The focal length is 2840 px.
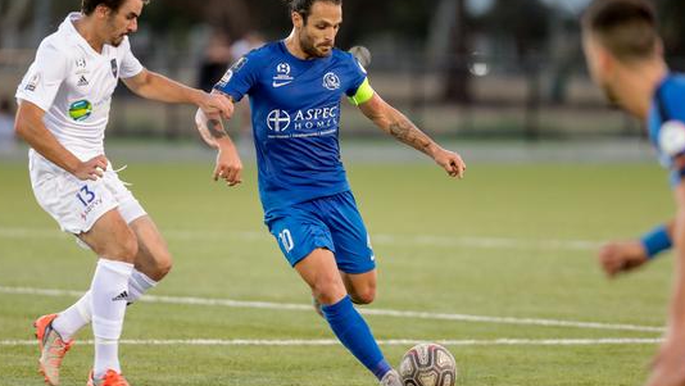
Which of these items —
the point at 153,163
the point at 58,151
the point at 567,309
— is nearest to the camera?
the point at 58,151

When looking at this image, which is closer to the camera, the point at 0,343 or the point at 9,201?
the point at 0,343

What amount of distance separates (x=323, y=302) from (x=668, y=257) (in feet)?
46.3

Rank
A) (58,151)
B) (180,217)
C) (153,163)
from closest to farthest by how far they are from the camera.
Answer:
(58,151) → (180,217) → (153,163)

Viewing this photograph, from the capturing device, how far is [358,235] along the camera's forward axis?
16.0 meters

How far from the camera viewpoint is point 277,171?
15932mm

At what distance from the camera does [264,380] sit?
15.6 metres

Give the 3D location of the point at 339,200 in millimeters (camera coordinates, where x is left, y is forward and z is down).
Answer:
(18, 16001, 43)

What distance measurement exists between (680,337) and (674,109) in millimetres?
775

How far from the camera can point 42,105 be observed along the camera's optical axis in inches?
562

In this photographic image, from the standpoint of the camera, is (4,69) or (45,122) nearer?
(45,122)

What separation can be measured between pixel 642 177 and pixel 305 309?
3056 cm

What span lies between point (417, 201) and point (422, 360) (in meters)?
26.0

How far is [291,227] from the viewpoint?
15.4m

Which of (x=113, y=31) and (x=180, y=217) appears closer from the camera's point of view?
(x=113, y=31)

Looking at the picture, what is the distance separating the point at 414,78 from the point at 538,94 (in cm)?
316

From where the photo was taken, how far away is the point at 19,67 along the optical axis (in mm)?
68846

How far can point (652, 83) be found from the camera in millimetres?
9368

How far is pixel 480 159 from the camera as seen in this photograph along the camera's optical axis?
6114 cm

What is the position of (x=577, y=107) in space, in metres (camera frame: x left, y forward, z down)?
(-6.39, 77.14, -2.33)

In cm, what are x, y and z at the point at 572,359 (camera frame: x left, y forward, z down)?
(-139, 1715, 101)

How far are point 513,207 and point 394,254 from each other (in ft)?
35.2

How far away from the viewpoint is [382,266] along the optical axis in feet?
85.9
